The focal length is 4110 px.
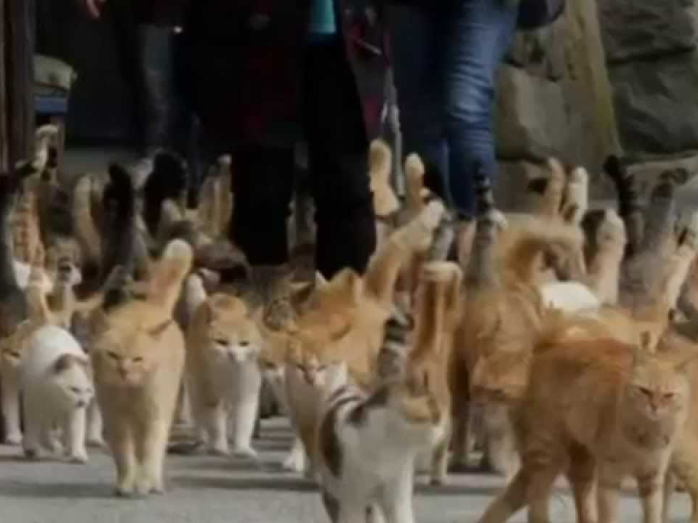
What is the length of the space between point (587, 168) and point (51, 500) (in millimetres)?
14163

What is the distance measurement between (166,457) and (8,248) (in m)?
0.83

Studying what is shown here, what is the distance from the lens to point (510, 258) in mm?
10004

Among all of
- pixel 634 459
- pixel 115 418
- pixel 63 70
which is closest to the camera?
pixel 634 459

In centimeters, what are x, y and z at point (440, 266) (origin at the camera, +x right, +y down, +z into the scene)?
(20, 1, 923)

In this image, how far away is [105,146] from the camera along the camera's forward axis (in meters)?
20.8

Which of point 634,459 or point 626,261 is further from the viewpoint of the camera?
point 626,261

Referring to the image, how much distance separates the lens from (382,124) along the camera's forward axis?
13844mm

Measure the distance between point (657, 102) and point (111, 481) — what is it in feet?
50.5

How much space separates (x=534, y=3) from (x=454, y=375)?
2.74 m

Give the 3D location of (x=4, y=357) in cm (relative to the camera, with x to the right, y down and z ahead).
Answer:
(-89, 25, 1069)

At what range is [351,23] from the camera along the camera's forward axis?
1147 cm

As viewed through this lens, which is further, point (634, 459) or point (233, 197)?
point (233, 197)

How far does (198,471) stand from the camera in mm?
10101

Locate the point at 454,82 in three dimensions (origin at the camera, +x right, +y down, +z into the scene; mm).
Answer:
(292, -499, 11453)

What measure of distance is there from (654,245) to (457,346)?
1.44m

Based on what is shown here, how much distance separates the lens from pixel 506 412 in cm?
919

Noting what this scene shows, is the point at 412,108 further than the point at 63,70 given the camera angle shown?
No

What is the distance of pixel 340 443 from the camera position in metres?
8.03

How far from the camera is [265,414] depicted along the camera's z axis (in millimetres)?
11752

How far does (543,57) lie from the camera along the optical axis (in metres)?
23.2

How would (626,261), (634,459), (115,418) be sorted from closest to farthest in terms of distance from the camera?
(634,459) < (115,418) < (626,261)

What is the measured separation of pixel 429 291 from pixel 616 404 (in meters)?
1.49
